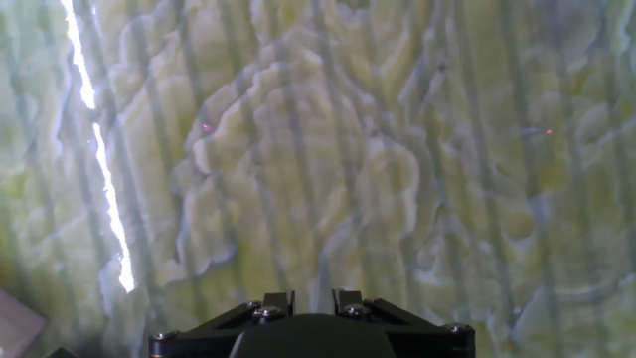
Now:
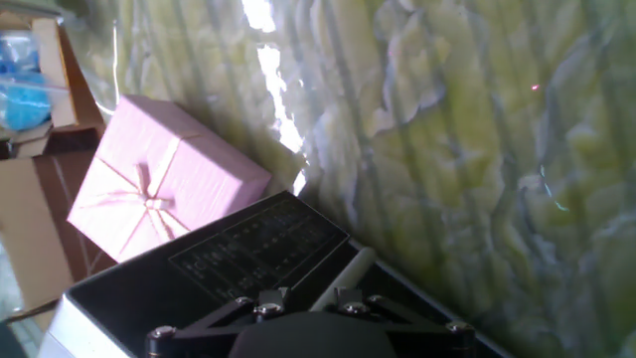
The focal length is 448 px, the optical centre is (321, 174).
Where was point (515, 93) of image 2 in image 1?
[294, 257]
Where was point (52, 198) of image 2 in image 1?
out of view
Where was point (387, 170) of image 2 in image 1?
[176, 320]
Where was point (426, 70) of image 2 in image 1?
[219, 228]
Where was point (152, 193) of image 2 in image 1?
out of view
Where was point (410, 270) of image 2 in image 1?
out of view
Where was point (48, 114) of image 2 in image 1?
out of view
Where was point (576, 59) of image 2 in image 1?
[343, 234]
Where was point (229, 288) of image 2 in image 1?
out of view
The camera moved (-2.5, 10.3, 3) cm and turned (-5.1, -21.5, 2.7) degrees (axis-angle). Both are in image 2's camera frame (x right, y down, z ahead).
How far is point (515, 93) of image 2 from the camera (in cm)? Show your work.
Match in image 1: (294, 257)
Lens distortion: small
Without the rotation = (294, 257) rotated by (5.1, 21.5, -2.7) degrees = (470, 216)
Shift in y = 216 - 93 = 123 px
Pixels from centre = 216 - 174 = 42 px
Depth = (focal length × move down - pixels from centre × move ahead) / shift = (448 × 10.3 - 42 × 3) / 123 = (4614.4 - 126) / 123 = 4488.4 / 123 = 36.5 cm
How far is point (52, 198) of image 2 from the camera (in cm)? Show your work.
Match in image 1: out of view, so can't triangulate
Estimated depth ≈ 162.6 cm
